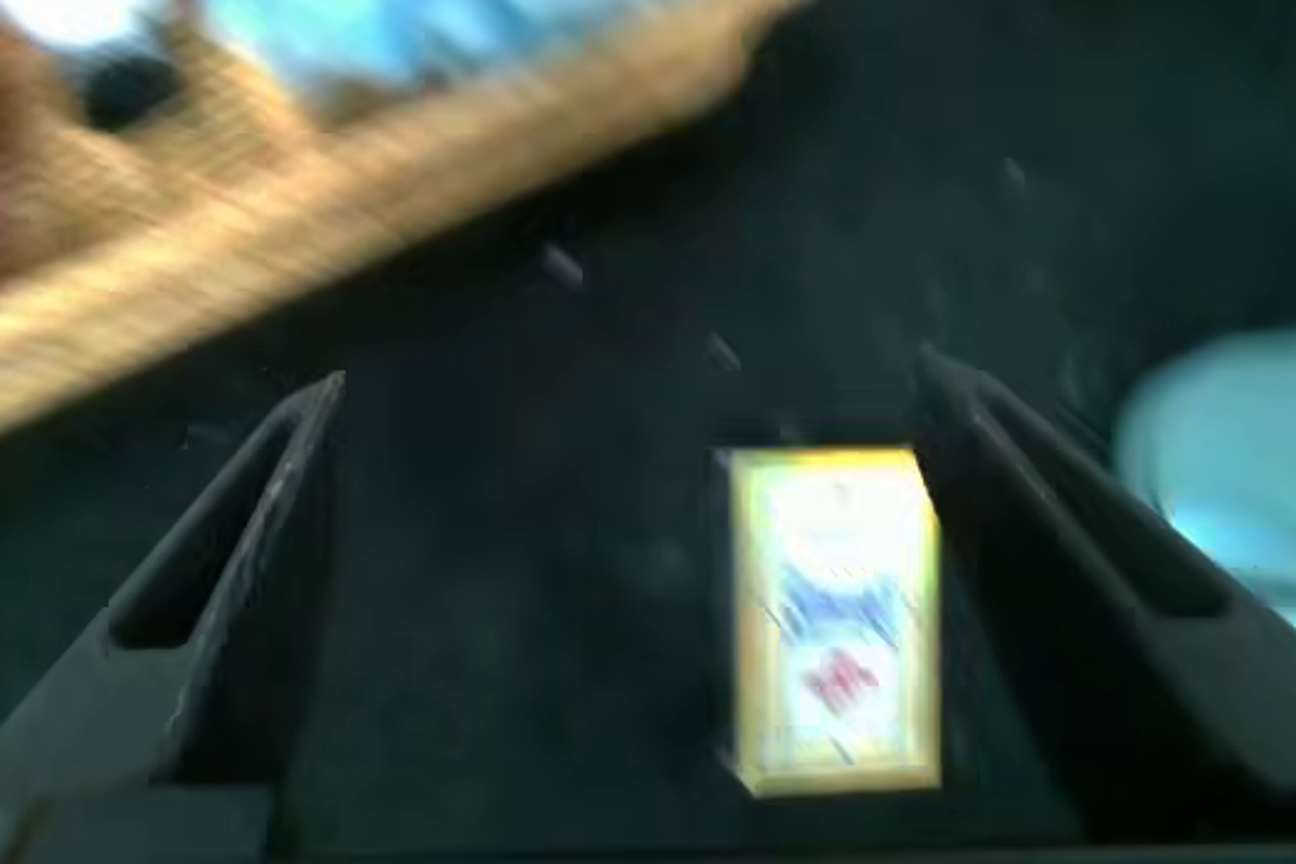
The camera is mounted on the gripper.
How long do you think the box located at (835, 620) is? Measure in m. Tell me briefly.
My estimate is 0.104m.
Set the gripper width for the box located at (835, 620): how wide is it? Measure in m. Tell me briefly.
Just about 0.065m.
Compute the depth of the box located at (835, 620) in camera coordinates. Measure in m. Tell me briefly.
About 0.238m.
